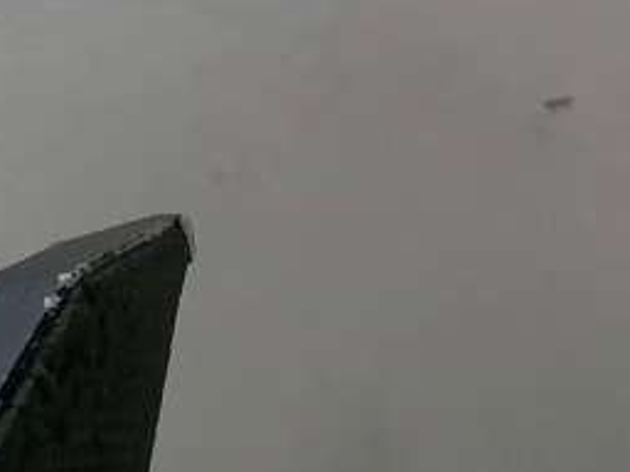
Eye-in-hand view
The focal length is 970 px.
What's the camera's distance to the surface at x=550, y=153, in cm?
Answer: 18.1 cm
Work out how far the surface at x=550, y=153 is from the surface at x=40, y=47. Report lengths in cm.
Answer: 9.4 cm
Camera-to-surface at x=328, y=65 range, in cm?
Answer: 18.1 cm
